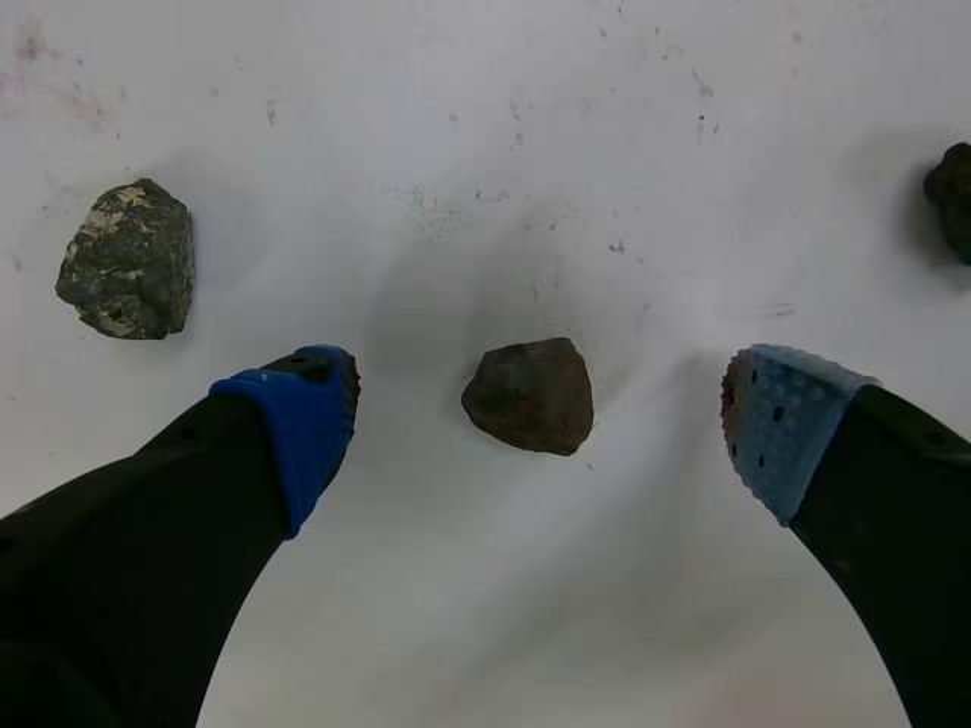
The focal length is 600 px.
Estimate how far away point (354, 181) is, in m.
0.110
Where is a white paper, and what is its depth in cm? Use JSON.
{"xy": [501, 122], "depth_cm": 10.6}
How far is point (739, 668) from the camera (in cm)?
16.1
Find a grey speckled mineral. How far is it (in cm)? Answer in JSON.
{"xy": [125, 258], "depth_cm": 9.8}
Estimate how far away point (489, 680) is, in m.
0.162
